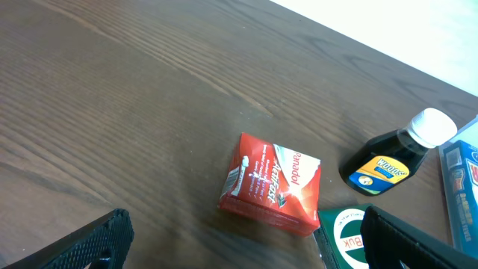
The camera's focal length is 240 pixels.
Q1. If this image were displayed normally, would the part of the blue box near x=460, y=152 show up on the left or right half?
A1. Right

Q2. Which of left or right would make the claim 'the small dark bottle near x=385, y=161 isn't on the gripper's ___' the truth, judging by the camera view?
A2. Left

